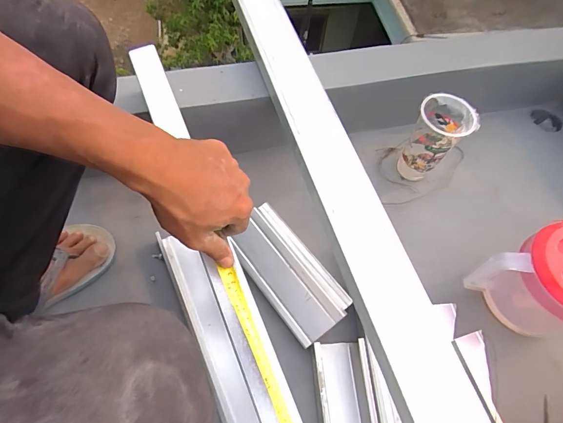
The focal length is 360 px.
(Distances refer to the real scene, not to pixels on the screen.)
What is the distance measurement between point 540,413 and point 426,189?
38.5 cm

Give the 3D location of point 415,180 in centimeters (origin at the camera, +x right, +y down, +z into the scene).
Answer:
(25.9, -5.9, 69.9)

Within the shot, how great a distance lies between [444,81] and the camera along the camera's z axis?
2.222 feet

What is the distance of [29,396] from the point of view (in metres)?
0.16

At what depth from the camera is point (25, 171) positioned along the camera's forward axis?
0.38 metres

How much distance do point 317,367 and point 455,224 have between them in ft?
1.36

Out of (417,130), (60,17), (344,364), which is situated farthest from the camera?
(417,130)

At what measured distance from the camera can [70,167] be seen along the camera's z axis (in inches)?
16.15

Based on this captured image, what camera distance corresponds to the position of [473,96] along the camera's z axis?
76.0 cm

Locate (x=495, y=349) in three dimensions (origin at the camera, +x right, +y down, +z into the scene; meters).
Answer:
(0.337, 0.216, 0.567)

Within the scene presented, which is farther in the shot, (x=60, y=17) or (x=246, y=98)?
(x=246, y=98)

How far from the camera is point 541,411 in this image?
0.52 m

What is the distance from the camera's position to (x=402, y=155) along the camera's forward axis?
691 mm

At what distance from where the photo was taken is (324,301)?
527 millimetres

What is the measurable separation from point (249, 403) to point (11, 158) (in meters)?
0.43

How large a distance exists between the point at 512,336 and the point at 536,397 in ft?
0.28

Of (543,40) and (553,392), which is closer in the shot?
(553,392)

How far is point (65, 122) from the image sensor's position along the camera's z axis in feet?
0.83

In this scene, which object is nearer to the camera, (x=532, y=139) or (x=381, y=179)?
(x=381, y=179)

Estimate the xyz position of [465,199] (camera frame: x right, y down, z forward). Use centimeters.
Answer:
(36.6, -2.4, 72.1)

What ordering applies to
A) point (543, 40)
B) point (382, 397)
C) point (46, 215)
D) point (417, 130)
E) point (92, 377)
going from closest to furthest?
point (92, 377) → point (46, 215) → point (382, 397) → point (417, 130) → point (543, 40)

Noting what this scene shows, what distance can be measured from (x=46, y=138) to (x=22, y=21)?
11.0 cm

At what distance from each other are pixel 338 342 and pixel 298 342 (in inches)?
2.76
